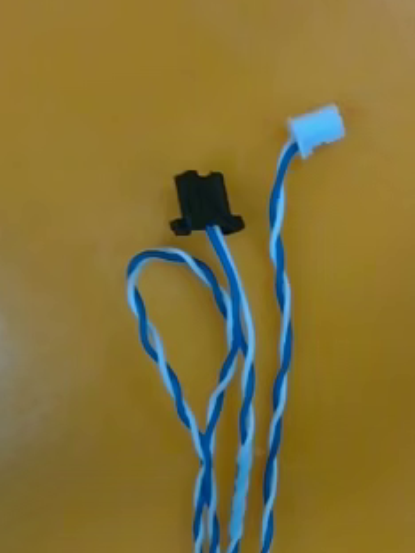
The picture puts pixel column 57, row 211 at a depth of 13 centimetres.
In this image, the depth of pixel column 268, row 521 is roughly 14 centimetres.
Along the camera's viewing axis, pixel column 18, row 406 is 14 centimetres out.
